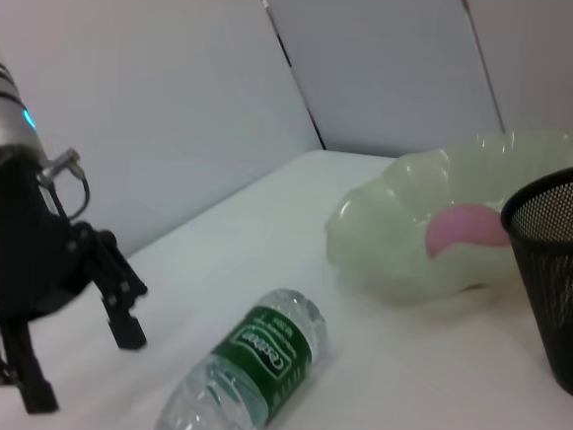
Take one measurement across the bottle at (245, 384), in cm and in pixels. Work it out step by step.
True size ≈ 6.2 cm
Opposite edges: (208, 353), (277, 411)
Size in the image = √((277 - 208)² + (411 - 353)²) = 90 px
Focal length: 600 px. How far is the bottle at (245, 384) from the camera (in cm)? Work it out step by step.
Depth = focal length · true size / size in the image = 600 · 6.2 / 90 = 41.3 cm
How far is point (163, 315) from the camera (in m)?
0.65
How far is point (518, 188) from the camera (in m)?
0.54
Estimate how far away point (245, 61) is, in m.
0.90
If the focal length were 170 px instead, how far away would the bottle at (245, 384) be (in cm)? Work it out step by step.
Depth = focal length · true size / size in the image = 170 · 6.2 / 90 = 11.7 cm
